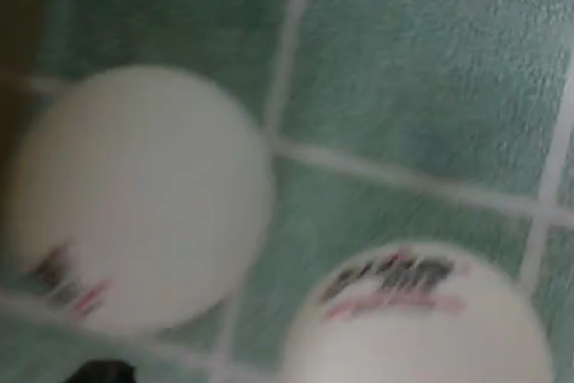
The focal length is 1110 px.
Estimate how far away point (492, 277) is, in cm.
15.7
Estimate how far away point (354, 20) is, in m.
0.184
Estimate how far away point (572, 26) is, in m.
0.177
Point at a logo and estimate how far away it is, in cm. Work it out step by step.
Pixel: (70, 293)
Opposite edges: (41, 259), (98, 306)
Size in pixels = √((98 − 41)² + (306 − 259)²) = 74 px
Real size ≈ 1.0 cm
Depth = focal length × real size ÷ size in pixels = 1110 × 1.0 ÷ 74 = 15.0 cm
